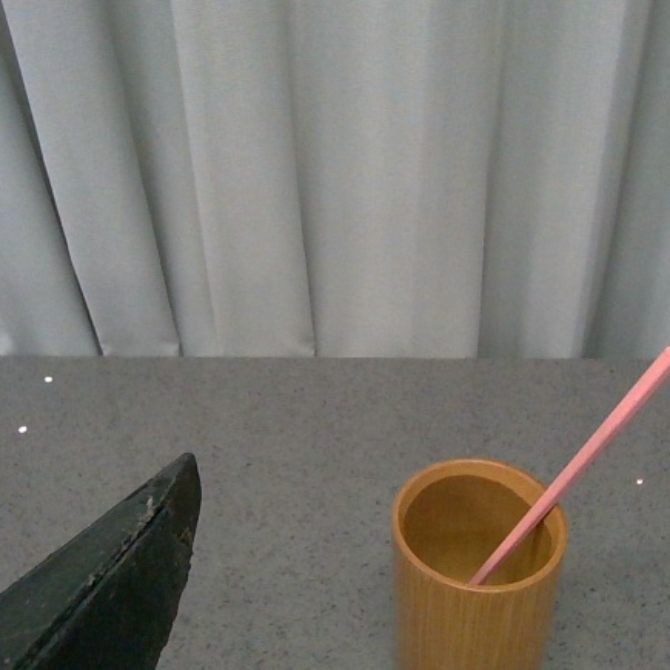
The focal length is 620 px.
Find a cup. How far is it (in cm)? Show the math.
Pixel: (469, 639)
Opposite edges: (395, 576), (556, 576)
Size in pixels = 556 - 395 = 161 px
Physical size: about 7.1 cm
Distance from the camera = focal length * physical size / size in pixels = 620 * 7.1 / 161 = 27.3 cm
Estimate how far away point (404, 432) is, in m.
0.535
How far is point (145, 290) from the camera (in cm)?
59.6
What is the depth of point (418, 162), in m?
0.536
